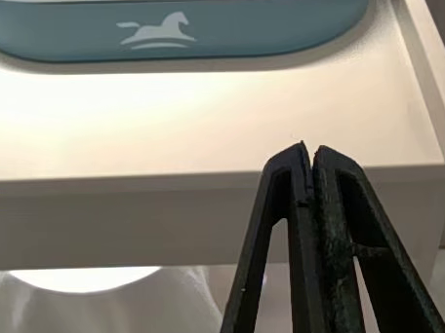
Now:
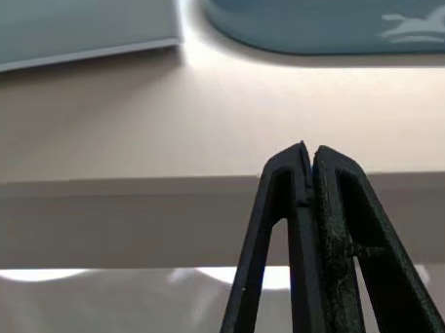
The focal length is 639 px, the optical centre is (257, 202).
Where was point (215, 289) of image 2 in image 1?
[28, 293]
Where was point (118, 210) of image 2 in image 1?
out of view
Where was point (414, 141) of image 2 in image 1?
[124, 146]
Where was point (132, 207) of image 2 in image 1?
out of view
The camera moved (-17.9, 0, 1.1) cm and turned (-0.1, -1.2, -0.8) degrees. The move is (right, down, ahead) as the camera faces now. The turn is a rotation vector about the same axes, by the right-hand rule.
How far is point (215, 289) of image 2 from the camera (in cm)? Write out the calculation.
Match in image 1: (28, 293)
Lens distortion: small
Without the rotation = (28, 293) rotated by (0.1, 1.2, 0.8) degrees = (42, 288)
Disparity in x = 42 - 215 = -173 px
Pixels from centre = 42 - 257 = -215 px
Depth = (focal length × move right - pixels from centre × move ahead) / disparity = (639 × (-17.9) - (-215) × 1.1) / (-173) = (-11438.1 - (-236.5)) / (-173) = -11201.6 / (-173) = 64.7 cm
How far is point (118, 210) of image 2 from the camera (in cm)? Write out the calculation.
Match in image 1: out of view, so can't triangulate
Depth ≈ 41.9 cm
